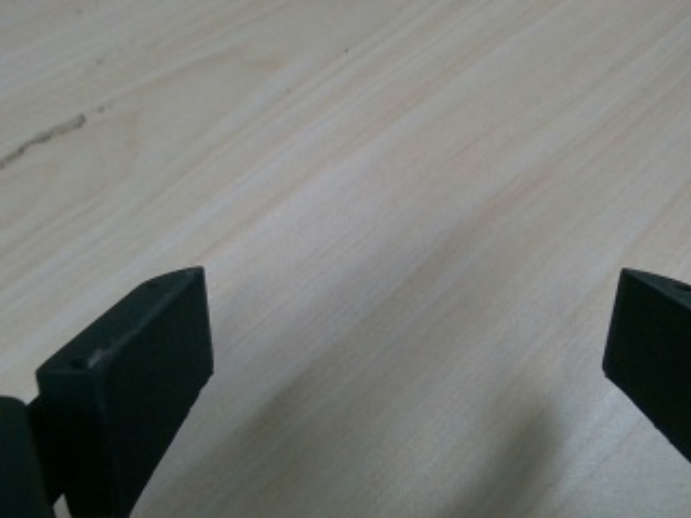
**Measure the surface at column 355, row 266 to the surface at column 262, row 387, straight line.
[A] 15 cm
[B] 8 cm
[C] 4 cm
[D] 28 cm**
C

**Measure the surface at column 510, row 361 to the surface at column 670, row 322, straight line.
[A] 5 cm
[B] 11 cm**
A

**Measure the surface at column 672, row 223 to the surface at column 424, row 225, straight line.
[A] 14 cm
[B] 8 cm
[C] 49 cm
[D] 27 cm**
B

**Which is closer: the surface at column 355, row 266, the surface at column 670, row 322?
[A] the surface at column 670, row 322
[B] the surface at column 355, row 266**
A

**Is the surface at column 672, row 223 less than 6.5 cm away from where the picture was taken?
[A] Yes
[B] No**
B

